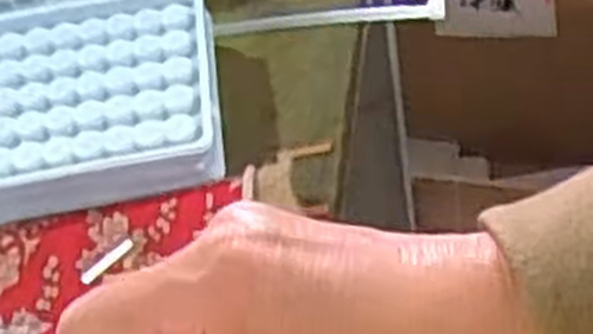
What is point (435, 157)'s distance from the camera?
4.096 feet

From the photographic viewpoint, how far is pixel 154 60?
422 mm

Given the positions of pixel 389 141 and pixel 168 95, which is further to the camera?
pixel 389 141

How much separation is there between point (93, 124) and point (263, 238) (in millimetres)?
149

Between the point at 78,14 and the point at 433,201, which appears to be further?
the point at 433,201

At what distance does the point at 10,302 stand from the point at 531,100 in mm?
856

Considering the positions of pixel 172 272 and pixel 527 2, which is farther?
pixel 527 2

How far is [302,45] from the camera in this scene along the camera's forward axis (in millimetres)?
457

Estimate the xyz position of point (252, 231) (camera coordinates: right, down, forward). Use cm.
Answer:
(-1.2, 1.7, 28.0)

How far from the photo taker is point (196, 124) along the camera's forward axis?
39.9cm

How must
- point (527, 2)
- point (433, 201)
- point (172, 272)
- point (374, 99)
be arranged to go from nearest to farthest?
1. point (172, 272)
2. point (374, 99)
3. point (433, 201)
4. point (527, 2)

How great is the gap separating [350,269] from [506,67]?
875mm

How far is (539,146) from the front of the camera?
1203mm

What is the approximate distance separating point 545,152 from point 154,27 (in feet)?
2.785

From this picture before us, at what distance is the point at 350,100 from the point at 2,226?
14.7cm

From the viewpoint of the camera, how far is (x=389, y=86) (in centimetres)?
72.6

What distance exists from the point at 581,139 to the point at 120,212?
87.7 cm

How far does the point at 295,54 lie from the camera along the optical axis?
0.455m

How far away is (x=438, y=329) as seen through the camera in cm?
27.5

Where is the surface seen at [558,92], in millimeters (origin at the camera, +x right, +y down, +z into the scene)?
(286, -81, 1127)

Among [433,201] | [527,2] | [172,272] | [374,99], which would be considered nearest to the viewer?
[172,272]

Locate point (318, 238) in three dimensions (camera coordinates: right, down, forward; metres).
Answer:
(0.006, 0.019, 0.285)

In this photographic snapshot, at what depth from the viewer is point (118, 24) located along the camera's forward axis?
1.431ft
